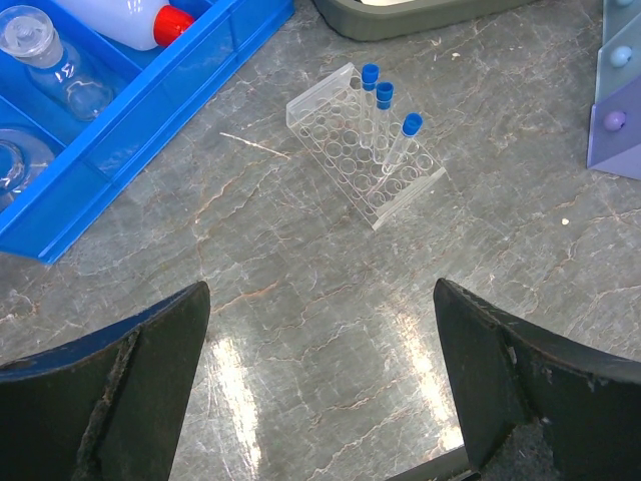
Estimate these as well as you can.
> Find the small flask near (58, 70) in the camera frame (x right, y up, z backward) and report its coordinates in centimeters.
-20.4, 13.1, -29.6
